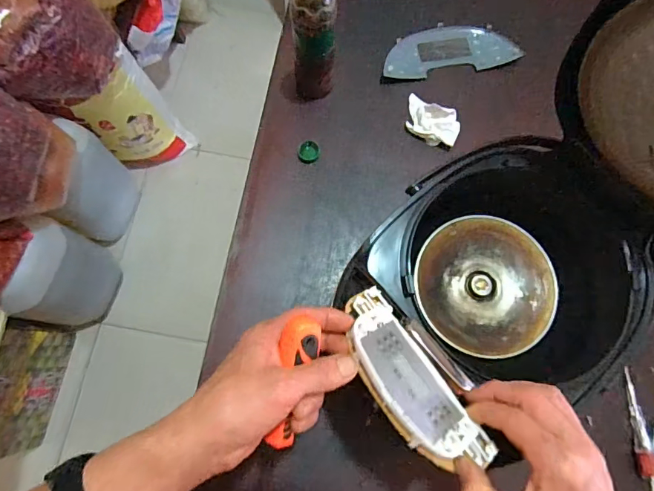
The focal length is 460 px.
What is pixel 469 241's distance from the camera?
0.588 m

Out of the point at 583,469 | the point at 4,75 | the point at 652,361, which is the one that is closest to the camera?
the point at 583,469

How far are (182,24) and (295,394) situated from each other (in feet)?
5.503

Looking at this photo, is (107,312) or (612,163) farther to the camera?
(107,312)

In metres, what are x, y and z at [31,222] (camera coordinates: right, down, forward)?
(-0.614, -0.048, 0.943)

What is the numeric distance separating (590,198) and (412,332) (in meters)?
0.276

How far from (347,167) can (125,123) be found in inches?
32.29

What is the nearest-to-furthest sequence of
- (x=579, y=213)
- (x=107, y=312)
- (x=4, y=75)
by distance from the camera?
(x=579, y=213) < (x=4, y=75) < (x=107, y=312)

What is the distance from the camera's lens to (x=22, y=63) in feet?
2.932

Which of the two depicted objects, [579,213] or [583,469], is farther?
[579,213]

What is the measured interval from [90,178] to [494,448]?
3.695 ft

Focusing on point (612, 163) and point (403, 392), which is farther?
point (612, 163)

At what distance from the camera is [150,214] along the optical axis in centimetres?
143.3

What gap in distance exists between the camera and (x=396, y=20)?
77.5 centimetres

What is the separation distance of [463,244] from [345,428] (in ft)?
0.900

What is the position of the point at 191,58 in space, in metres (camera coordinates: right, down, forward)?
(-0.504, -0.699, 1.665)

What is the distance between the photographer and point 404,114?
701 millimetres

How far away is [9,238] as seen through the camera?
911 mm

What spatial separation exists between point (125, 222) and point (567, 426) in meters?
1.333

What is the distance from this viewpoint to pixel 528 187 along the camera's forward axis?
548 mm

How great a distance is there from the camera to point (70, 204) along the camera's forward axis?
1.078 m

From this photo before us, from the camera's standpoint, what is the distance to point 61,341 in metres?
1.234

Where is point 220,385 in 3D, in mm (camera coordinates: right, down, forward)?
(-75, 98, 323)
